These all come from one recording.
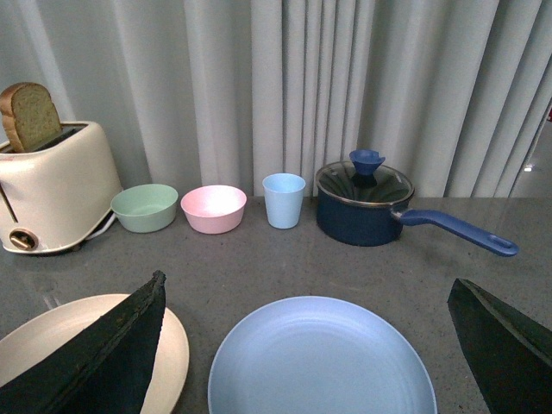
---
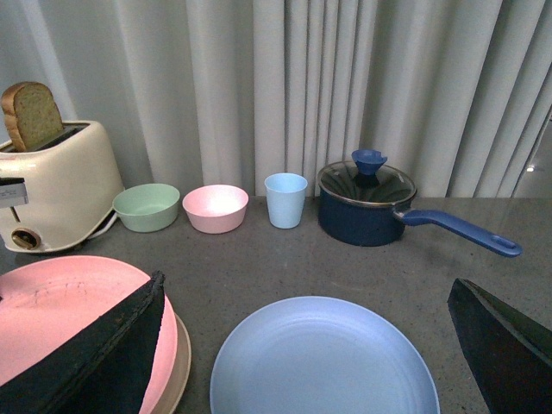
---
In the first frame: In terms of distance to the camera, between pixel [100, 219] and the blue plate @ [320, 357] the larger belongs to pixel [100, 219].
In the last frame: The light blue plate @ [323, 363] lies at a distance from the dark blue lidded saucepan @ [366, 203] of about 0.250 meters.
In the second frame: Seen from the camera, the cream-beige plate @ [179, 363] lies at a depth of 0.351 meters.
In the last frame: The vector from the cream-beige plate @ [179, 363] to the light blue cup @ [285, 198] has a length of 0.309 meters.
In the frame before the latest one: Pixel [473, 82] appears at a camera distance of 0.595 meters.
